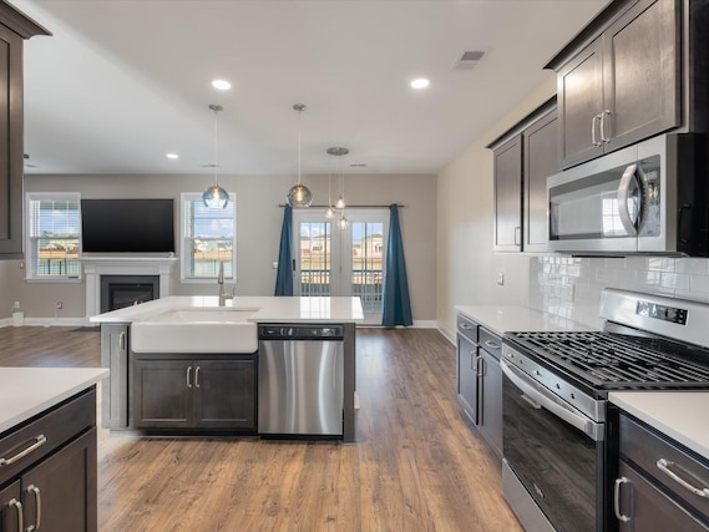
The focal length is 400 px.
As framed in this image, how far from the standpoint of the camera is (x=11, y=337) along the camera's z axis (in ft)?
20.1

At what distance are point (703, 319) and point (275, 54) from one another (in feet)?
9.37

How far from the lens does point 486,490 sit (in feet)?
7.64

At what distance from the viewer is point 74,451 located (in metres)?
1.40

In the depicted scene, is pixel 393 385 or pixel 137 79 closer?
pixel 137 79

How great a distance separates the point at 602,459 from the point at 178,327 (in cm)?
248

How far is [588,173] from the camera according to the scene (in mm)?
1861

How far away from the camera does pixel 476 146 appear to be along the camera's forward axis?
16.6ft

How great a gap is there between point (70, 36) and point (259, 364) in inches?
101

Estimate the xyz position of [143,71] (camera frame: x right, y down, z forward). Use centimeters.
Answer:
(-168, -155, 311)

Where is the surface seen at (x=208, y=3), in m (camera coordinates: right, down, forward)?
(-0.84, -1.50, 2.25)

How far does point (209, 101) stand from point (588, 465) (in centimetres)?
388

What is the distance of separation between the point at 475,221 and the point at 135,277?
19.0 ft

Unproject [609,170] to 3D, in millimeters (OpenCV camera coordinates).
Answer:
(1082, -408, 1733)

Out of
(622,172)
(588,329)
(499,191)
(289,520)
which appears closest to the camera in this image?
(622,172)

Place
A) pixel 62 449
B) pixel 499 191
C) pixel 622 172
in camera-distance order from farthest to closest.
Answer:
pixel 499 191 → pixel 622 172 → pixel 62 449

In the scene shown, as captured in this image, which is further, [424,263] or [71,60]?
[424,263]

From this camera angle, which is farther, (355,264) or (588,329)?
(355,264)

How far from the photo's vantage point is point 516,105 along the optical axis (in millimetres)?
3845

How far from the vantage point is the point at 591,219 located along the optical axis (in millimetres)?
1897

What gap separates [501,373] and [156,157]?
5696mm

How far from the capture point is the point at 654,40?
4.98 ft

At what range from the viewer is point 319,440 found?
287cm
